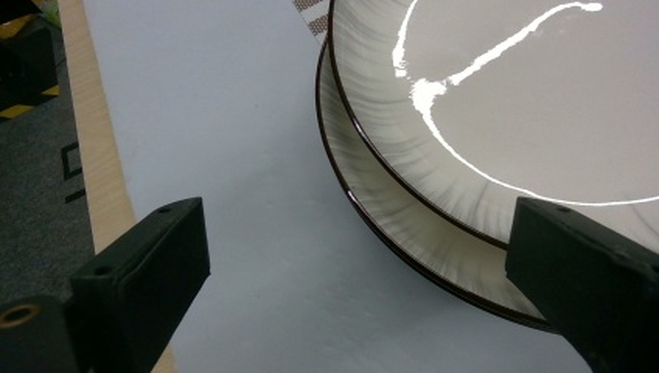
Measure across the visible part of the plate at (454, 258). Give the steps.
Physical size ≈ 9.3 cm
Edges: (317, 104), (508, 319)
Size in the image = √((508 − 317)² + (319 − 104)²) = 288 px
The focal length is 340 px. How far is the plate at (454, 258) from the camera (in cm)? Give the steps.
Depth = focal length × physical size / size in the image = 340 × 9.3 / 288 = 11.0 cm
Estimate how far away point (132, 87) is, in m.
0.204
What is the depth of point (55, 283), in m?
0.879
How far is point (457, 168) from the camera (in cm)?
14.4
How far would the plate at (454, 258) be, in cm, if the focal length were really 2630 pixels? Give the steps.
Depth = focal length × physical size / size in the image = 2630 × 9.3 / 288 = 84.9 cm
